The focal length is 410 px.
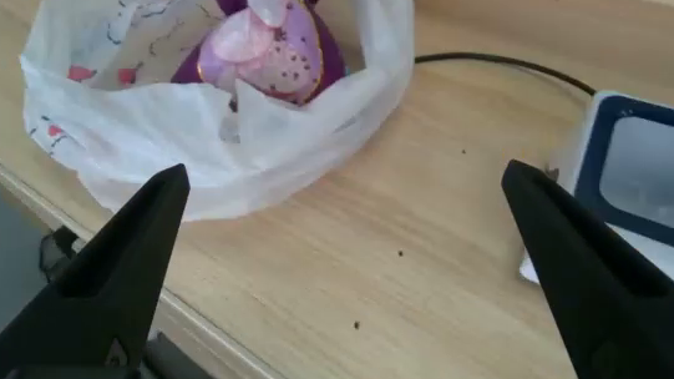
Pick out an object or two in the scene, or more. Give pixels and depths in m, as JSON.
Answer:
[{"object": "chip bag", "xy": [264, 44], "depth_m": 0.280}, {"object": "shopping bag", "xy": [146, 143], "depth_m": 0.241}, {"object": "scanner", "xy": [652, 200], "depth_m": 0.230}]

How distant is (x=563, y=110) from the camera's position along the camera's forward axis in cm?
35.3

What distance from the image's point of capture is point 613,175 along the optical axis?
23.8 centimetres

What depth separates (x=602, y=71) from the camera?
386 millimetres

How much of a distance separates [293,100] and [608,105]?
0.671 ft

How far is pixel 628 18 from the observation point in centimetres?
43.8

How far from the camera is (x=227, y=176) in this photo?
0.757 feet

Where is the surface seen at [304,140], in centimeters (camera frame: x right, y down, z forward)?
(-1.9, -2.9, 23.9)

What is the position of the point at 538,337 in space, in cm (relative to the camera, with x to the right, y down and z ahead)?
(11.6, 8.6, 24.0)

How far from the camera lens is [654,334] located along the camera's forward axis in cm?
6.9

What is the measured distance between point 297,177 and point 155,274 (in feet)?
0.609

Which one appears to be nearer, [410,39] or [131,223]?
[131,223]

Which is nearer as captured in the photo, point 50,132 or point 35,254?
point 50,132

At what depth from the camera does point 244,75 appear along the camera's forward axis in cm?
28.9

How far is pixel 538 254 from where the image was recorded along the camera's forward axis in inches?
4.07

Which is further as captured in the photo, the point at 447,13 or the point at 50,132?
the point at 447,13

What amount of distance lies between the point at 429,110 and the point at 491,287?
161 millimetres

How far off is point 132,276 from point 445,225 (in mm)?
233
